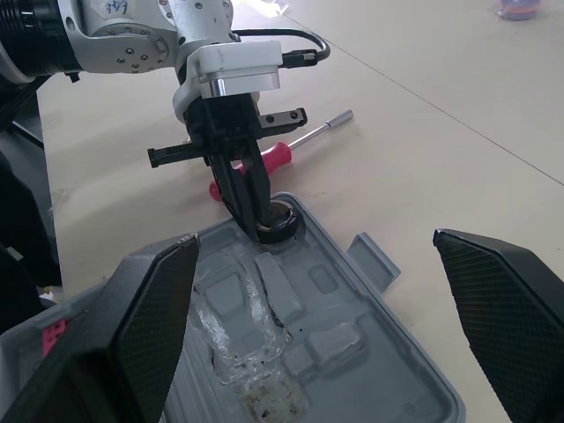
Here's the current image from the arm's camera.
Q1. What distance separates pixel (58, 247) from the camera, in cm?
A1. Close to 33 cm.

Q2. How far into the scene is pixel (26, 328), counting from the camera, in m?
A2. Close to 0.24 m.

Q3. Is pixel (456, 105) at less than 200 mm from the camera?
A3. no

